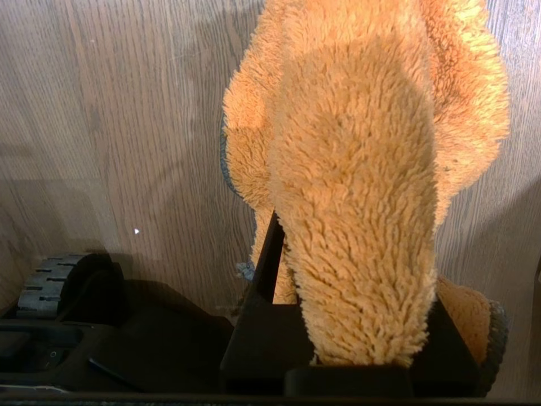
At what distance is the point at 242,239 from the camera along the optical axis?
518 millimetres

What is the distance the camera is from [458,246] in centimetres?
49.2

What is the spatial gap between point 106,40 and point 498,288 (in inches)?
24.48

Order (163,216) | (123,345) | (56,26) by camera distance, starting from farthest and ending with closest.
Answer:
(163,216), (56,26), (123,345)

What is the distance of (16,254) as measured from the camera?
22.35 inches

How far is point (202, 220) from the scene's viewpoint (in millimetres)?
513

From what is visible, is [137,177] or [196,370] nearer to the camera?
[196,370]

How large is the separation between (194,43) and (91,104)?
6.04 inches

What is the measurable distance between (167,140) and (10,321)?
0.848 feet

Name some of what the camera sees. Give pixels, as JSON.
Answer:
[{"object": "fluffy orange cloth", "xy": [366, 141]}]

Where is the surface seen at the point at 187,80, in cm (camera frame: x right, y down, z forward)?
(-9.9, -14.7, 43.9)

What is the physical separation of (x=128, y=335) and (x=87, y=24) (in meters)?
0.351

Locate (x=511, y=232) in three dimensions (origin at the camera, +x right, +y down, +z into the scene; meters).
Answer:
(0.334, 0.041, 0.475)

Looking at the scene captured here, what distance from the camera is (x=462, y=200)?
0.464 m

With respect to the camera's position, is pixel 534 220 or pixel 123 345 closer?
pixel 123 345

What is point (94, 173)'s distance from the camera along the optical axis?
0.500 m

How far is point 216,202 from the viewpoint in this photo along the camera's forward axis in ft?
1.638

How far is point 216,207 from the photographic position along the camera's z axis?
0.502 meters
